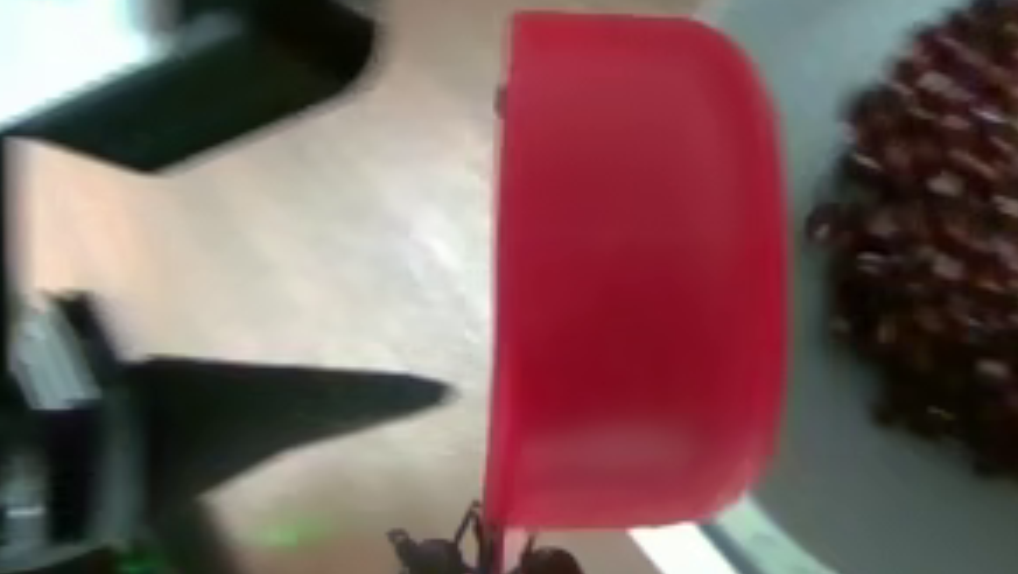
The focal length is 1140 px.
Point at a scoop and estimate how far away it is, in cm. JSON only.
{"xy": [641, 187], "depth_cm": 10.3}
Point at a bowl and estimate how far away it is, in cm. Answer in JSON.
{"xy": [991, 554], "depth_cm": 18.2}
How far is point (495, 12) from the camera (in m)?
0.386
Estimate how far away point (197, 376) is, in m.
0.166
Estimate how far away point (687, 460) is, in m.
0.103
